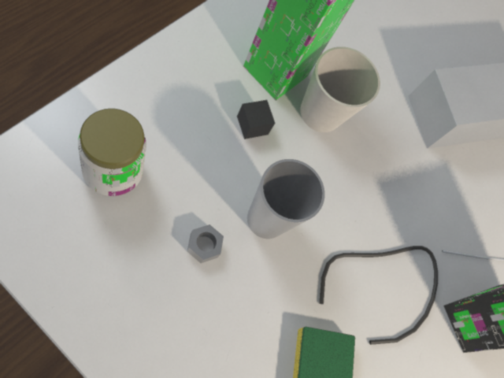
<question>Nearer to camera: the point at (112, 161), or the cup at pixel (286, 197)?</question>
<answer>the point at (112, 161)</answer>
<question>Nearer to camera: the point at (375, 52), or the block at pixel (255, 119)?</question>
<answer>the block at pixel (255, 119)</answer>
<question>Nearer to camera: the point at (98, 151), or the nut at pixel (213, 236)?</question>
<answer>the point at (98, 151)</answer>
<question>Where along the depth axis is the point at (361, 83), counting from the camera?</question>
<answer>715 millimeters</answer>
<question>Estimate how far from the lens the point at (322, 214) is.</question>
<answer>708 millimeters</answer>
<question>What is the depth value of the point at (279, 231)?</question>
<answer>624 millimeters</answer>
